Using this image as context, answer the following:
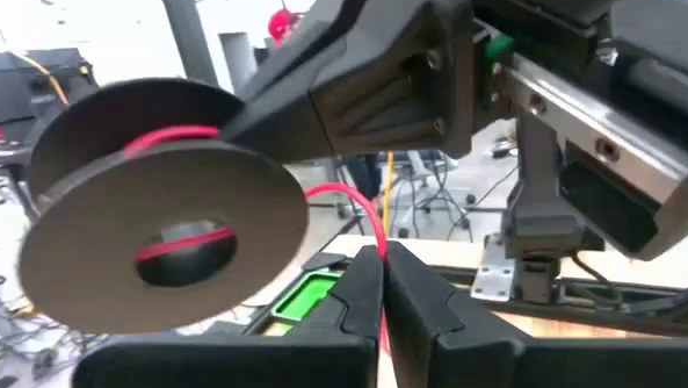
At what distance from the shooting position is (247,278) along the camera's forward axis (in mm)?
114

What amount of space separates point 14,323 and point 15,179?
81.5cm

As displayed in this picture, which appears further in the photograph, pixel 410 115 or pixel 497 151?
pixel 497 151

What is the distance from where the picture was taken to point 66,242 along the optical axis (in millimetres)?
83

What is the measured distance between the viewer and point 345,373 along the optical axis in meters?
0.04

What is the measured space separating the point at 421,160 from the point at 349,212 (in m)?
0.78

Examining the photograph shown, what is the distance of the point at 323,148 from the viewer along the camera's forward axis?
0.11 meters

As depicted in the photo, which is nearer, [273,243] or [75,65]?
[273,243]

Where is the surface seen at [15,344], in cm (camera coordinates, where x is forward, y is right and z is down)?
(200.0, -174.0, 79.6)

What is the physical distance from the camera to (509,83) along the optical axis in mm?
98

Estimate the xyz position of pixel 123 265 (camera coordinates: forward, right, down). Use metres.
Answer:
(0.093, -0.054, 0.018)

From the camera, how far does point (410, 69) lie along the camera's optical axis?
10.6 cm

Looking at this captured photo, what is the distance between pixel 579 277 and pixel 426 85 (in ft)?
1.72

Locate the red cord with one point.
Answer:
(378,229)

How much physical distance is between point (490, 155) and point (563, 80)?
11.613ft

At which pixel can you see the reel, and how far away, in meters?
[167, 244], 0.096 meters

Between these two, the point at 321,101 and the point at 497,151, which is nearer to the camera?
the point at 321,101

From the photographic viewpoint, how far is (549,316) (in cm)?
47.5

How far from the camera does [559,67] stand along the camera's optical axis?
0.293ft
